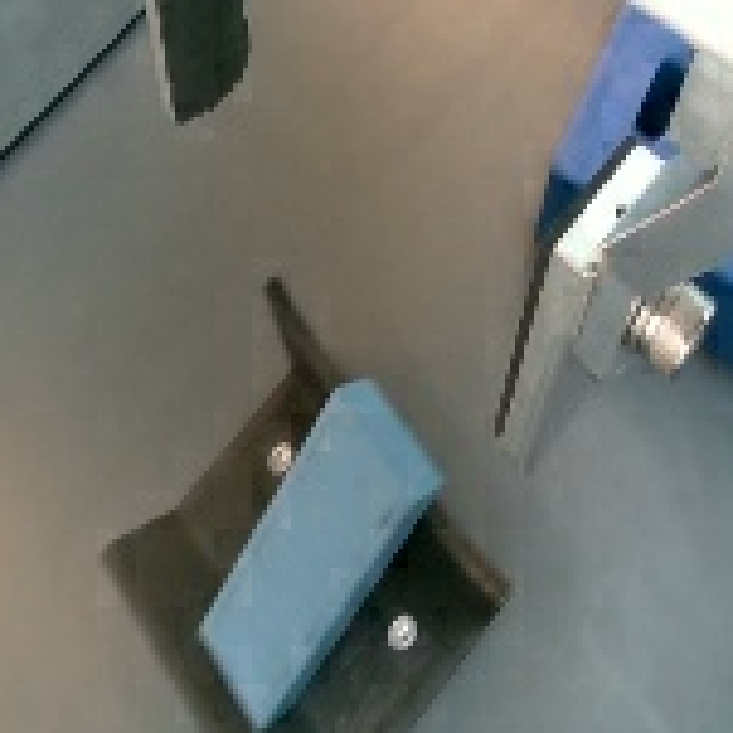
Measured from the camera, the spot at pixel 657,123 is 0.350 m away.
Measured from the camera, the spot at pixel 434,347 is 0.351 m away.
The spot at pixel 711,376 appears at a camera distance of 0.339 m.
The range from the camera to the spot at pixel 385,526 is 0.251 m.
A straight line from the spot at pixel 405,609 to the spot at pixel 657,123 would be 0.198 m long.
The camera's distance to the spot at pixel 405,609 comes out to 0.315 m.
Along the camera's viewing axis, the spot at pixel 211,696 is 0.286 m out.
